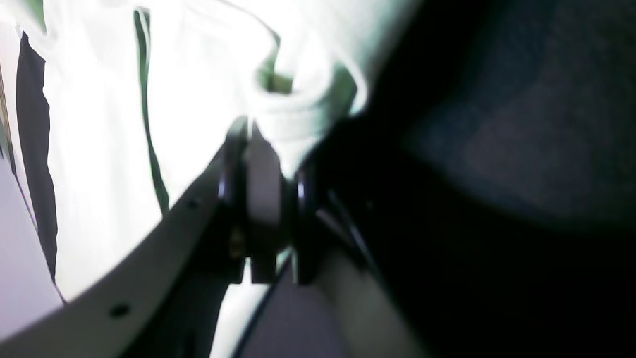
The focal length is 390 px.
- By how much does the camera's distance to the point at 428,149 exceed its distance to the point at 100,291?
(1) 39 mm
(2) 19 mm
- (1) 39 mm
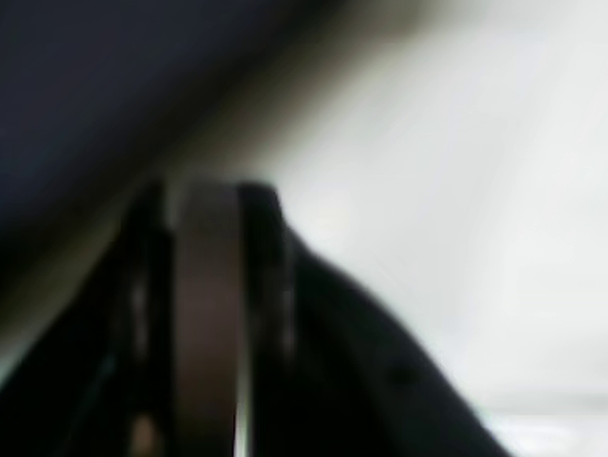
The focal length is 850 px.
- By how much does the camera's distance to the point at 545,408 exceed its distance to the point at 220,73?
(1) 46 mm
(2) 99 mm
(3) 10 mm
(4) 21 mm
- (1) 46 mm
